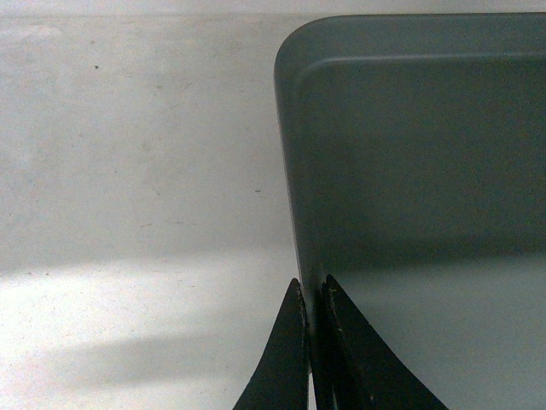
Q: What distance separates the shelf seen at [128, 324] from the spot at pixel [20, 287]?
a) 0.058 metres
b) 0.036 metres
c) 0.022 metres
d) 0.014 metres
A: a) 0.058 metres
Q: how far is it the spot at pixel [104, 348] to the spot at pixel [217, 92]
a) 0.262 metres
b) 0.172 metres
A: b) 0.172 metres
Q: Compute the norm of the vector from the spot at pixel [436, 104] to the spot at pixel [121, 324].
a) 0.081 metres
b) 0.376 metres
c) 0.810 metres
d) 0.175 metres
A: d) 0.175 metres
